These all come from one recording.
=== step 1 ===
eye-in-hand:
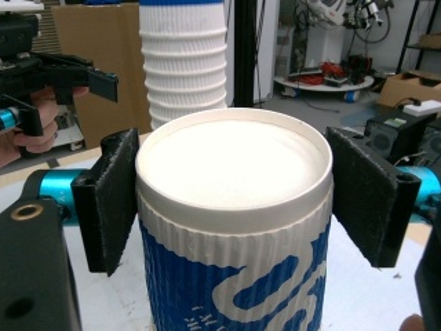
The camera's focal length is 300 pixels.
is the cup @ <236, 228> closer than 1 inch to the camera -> No
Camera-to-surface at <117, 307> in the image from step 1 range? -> 13.1 inches
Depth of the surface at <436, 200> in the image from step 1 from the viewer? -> 3.0 inches
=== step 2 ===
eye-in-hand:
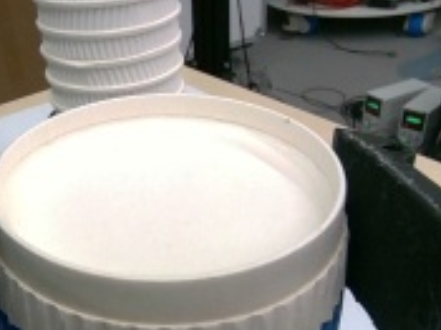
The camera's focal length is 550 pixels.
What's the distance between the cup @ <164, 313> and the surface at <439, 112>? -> 68.7 inches
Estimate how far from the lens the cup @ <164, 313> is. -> 2.8 inches
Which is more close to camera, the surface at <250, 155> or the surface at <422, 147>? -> The surface at <250, 155>
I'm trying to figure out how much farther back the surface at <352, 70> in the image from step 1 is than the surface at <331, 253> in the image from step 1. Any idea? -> 100.5 inches
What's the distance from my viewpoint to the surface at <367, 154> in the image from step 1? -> 3.3 inches
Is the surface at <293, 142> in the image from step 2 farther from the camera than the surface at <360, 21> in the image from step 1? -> No
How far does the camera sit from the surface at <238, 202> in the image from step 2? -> 3.6 inches
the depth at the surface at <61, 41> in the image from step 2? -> 10.8 inches
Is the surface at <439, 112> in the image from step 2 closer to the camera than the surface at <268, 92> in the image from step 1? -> Yes
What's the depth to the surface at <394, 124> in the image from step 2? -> 74.7 inches
